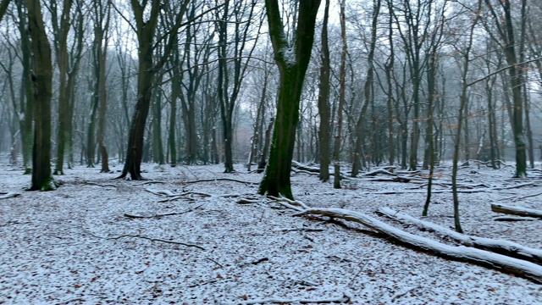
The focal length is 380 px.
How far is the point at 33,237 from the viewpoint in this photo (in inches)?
245

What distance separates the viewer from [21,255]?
5371 mm

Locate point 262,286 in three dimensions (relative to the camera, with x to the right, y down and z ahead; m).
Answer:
(-0.10, 1.63, 4.56)

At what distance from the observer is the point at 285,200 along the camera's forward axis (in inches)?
353

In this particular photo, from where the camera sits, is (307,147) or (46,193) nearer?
(46,193)

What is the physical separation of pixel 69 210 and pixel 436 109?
3693cm

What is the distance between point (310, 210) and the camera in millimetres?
7637

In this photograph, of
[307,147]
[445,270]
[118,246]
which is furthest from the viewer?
[307,147]

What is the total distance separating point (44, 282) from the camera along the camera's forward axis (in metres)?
4.53

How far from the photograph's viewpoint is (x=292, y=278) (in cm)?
479

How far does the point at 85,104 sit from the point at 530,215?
44977mm

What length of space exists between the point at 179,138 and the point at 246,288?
4146cm

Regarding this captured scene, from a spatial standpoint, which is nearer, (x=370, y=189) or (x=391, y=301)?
(x=391, y=301)

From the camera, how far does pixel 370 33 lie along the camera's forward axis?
21547mm

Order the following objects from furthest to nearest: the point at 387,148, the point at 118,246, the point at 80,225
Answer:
the point at 387,148, the point at 80,225, the point at 118,246

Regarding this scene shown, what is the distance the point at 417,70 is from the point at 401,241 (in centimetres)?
2096

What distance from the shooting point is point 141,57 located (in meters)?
14.0

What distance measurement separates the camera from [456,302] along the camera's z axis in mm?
4047

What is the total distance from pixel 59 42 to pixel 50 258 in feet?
53.3

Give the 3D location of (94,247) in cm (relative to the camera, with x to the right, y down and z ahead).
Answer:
(-271, 146, 576)

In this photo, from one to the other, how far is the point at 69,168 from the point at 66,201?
17.6 metres

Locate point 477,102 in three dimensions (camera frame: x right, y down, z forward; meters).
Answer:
(21.75, -5.31, 39.56)

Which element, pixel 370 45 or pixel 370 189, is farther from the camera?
pixel 370 45
